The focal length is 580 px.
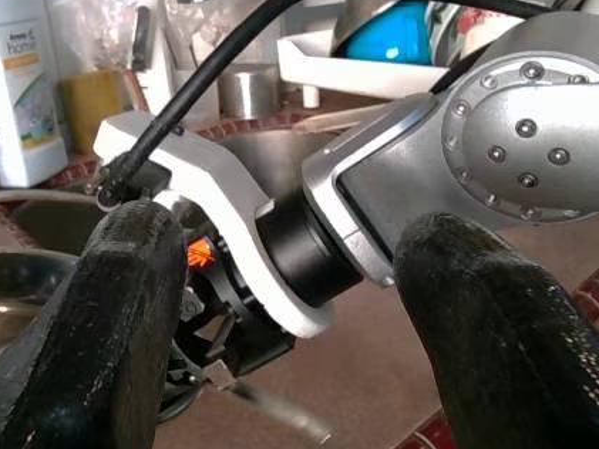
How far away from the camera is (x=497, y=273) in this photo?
0.257 ft

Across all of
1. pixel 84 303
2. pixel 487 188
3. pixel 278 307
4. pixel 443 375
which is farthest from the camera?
pixel 278 307

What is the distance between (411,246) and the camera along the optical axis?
4.02 inches

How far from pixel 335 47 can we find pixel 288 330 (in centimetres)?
60.0

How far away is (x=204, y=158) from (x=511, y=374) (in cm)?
16.9

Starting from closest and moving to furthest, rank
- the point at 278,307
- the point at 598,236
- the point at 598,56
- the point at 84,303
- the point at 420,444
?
1. the point at 84,303
2. the point at 598,56
3. the point at 278,307
4. the point at 420,444
5. the point at 598,236

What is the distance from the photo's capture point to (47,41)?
61.2 cm

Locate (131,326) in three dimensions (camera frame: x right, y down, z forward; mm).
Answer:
(-19, 12, 65)

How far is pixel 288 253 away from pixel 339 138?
0.048 metres

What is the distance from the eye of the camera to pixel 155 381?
80mm

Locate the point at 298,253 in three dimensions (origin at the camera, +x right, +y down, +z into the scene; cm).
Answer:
(-0.1, 1.0, 21.3)

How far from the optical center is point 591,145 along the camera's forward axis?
16.1 centimetres

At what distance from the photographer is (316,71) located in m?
0.715

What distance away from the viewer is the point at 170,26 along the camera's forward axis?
628 mm

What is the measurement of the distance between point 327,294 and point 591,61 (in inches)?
4.67

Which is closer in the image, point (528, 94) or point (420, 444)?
point (528, 94)

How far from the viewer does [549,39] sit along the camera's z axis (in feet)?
0.550

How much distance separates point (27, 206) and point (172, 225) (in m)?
0.509

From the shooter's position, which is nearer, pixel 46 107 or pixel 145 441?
pixel 145 441

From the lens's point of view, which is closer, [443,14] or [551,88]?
[551,88]

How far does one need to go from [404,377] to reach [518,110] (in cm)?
15.7

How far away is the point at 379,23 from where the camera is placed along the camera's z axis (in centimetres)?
74.2

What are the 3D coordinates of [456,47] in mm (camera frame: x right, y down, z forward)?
(185, -212, 686)
